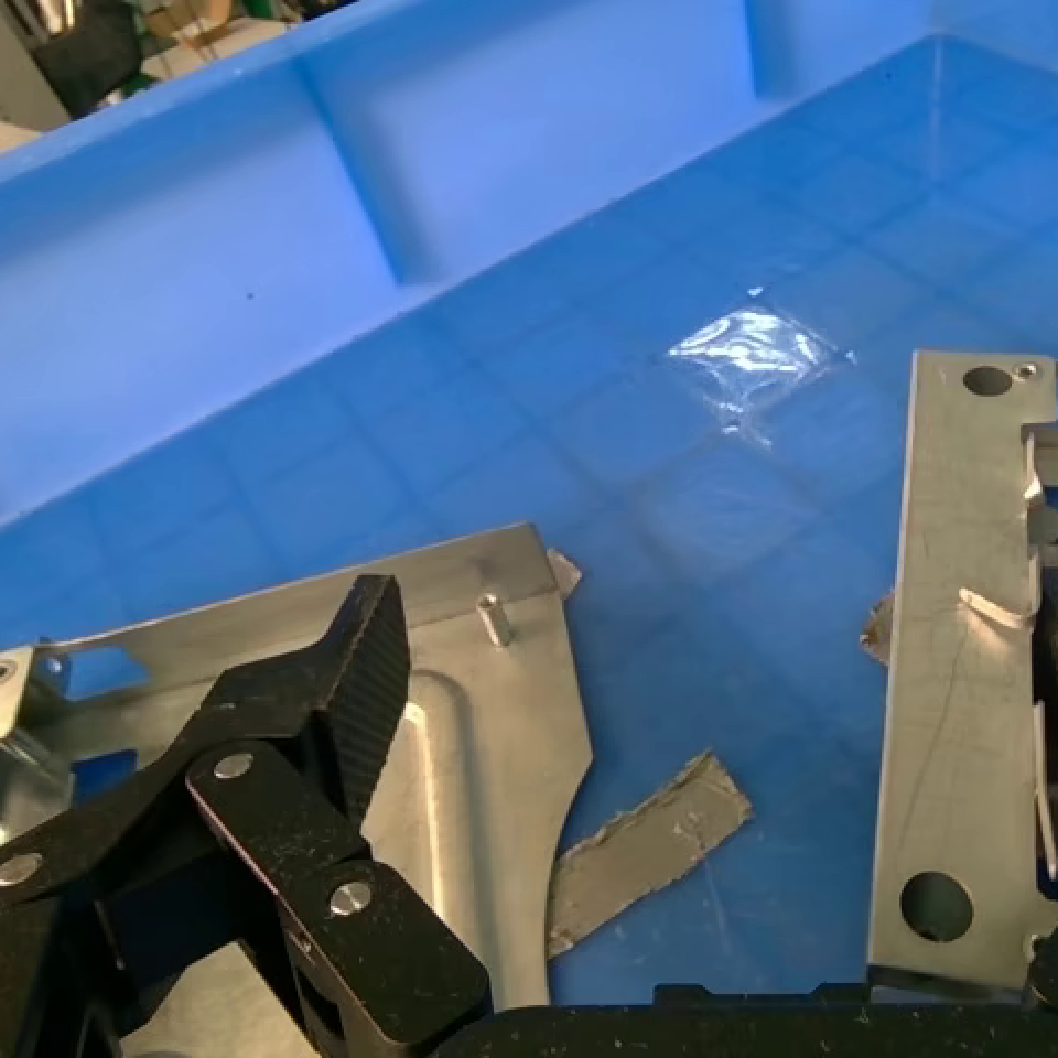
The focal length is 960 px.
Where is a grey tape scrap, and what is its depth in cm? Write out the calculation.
Location: (646, 827)
Edges: (547, 920), (734, 784)
Span in pixels = sqrt((734 - 547)^2 + (920 - 784)^2) = 231 px
Physical span ≈ 3.5 cm
Distance from the camera = focal length * physical span / span in pixels = 960 * 3.5 / 231 = 14.5 cm
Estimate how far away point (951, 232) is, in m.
0.232
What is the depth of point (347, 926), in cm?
8.3
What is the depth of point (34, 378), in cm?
21.8
